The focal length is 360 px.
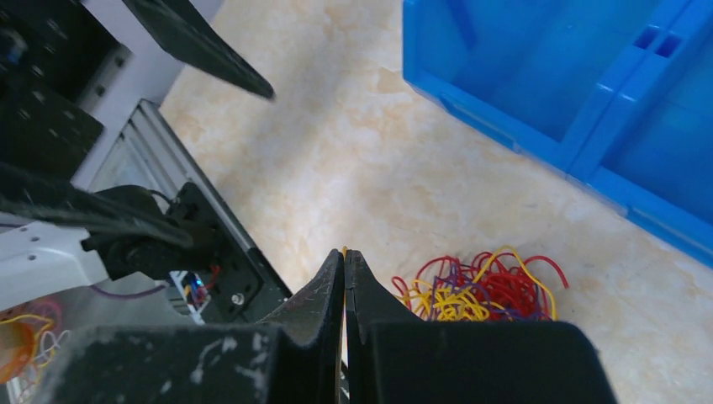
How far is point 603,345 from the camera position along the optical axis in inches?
10.43

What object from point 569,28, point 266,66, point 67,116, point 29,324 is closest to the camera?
point 67,116

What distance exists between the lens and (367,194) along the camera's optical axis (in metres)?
0.38

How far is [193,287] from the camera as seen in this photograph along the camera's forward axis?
0.47m

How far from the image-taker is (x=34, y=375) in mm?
622

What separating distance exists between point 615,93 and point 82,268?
0.43m

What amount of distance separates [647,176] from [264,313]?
38.3 centimetres

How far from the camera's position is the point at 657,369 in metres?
0.25

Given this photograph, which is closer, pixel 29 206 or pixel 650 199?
pixel 29 206

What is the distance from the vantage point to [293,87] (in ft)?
1.47

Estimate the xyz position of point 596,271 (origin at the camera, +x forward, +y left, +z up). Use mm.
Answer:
(273, -182, -51)

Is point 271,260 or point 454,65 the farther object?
point 271,260

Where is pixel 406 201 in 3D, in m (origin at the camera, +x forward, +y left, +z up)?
(0.355, -0.049, 0.003)

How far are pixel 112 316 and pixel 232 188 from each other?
30.0cm

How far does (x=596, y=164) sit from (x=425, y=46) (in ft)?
0.50

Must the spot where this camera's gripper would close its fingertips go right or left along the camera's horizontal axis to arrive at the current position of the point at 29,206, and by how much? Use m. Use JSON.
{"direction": "left", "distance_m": 0.131}

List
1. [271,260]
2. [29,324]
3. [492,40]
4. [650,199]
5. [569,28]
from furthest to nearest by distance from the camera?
1. [29,324]
2. [271,260]
3. [492,40]
4. [569,28]
5. [650,199]

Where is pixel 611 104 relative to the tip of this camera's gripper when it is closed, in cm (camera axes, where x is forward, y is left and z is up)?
(4.2, -14.0, 7.4)

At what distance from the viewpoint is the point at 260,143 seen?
461mm

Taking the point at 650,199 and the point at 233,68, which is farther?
the point at 650,199

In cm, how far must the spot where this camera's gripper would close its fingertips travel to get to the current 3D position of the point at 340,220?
24.0

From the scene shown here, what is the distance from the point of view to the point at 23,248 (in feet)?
1.02

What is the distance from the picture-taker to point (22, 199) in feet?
0.48

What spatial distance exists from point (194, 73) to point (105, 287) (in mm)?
366

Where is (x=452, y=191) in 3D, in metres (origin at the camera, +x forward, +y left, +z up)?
(0.335, -0.088, 0.012)

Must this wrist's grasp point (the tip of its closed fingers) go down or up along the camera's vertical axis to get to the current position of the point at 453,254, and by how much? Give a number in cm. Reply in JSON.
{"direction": "down", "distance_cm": 2.4}

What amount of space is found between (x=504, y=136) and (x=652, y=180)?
0.11 meters
